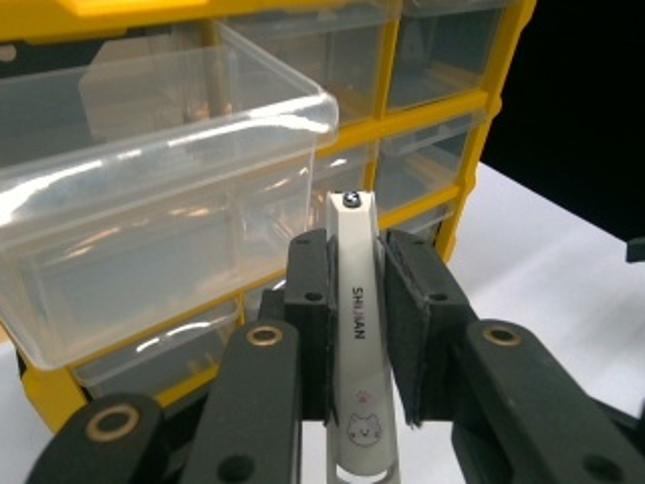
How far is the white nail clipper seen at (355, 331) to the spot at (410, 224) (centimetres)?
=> Close to 33.7 cm.
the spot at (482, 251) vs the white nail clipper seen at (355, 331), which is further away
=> Farther: the spot at (482, 251)
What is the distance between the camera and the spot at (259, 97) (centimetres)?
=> 18.4 cm or so.
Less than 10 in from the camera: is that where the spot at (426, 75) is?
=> no
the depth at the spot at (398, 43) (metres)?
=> That's 0.290 m.
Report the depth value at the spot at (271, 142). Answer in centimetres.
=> Somewhere near 14.0 cm.
